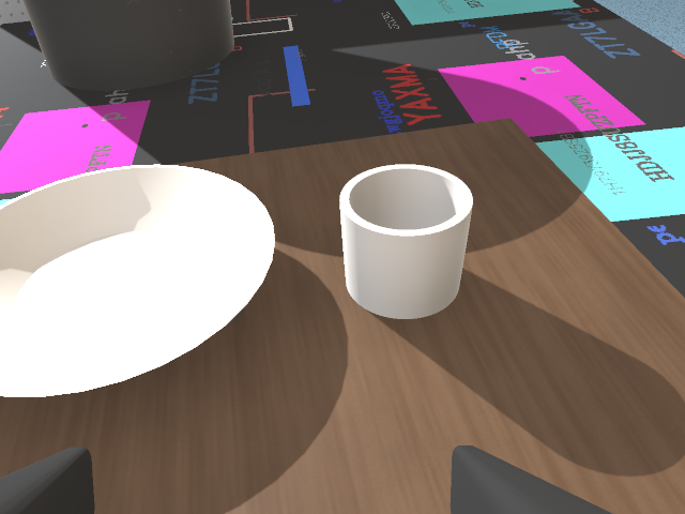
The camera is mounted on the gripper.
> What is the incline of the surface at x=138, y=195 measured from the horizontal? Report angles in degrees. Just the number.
36
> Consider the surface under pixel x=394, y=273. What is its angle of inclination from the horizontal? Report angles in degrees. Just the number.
88
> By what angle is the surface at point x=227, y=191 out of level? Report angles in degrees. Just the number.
35
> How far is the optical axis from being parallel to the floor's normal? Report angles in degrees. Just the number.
51
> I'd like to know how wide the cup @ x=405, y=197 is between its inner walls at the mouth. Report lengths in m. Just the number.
0.046
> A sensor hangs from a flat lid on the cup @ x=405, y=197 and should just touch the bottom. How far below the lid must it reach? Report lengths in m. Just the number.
0.042
